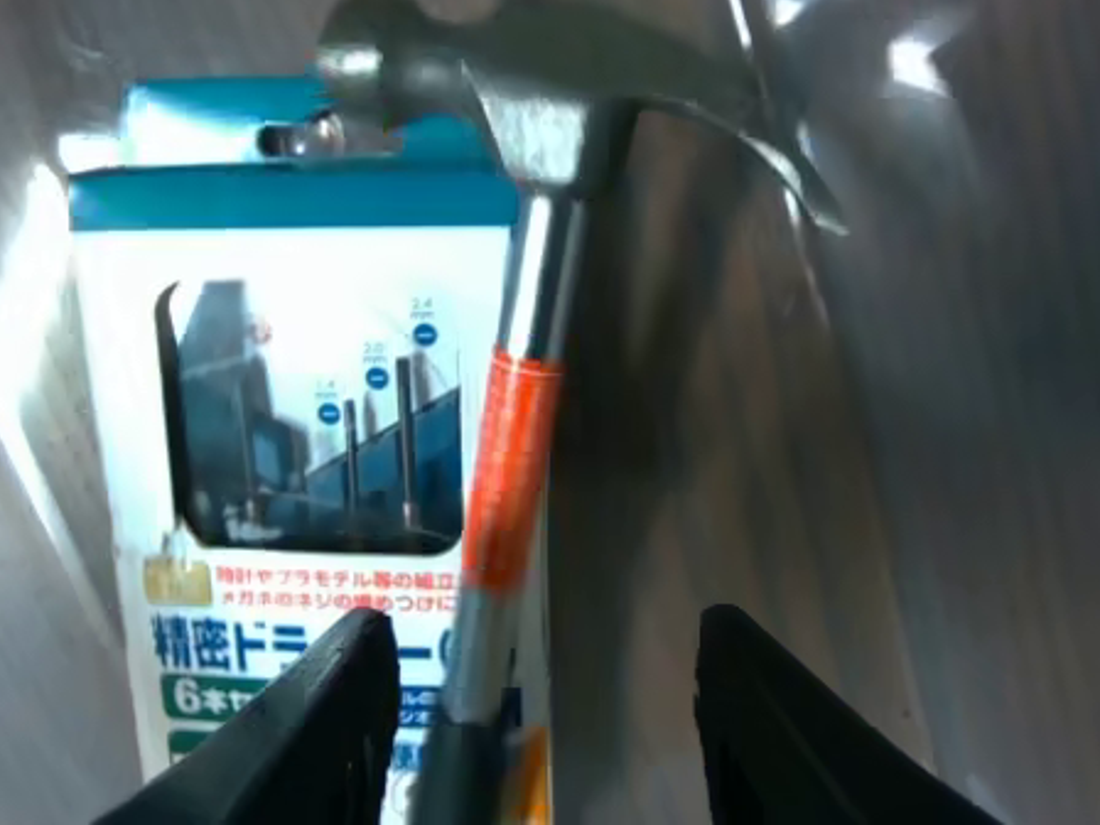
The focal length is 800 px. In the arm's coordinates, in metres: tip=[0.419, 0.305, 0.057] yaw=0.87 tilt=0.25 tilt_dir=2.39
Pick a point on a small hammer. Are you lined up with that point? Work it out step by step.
Small hammer: pixel (521, 408)
Where the gripper would land: (530, 582)
Offset right in the picture ≈ -0.002 m
Offset up in the picture ≈ 0.027 m
Picture right, in the arm's axes = (cos(yaw), sin(yaw)) = (cos(0.87), sin(0.87)) = (0.645, 0.764)
Picture up, in the arm's axes = (-sin(yaw), cos(yaw)) = (-0.764, 0.645)
Move = offset right × picture right + offset up × picture up = -0.002 × (0.645, 0.764) + 0.027 × (-0.764, 0.645) = (-0.022, 0.016) m
New position = tip + move = (0.419, 0.305) + (-0.022, 0.016) = (0.397, 0.321) m
Length of the move = √((-0.022)² + 0.016²) = 0.027 m
Lined up (within 0.02 m)? 0.027 ≥ 0.02, so no
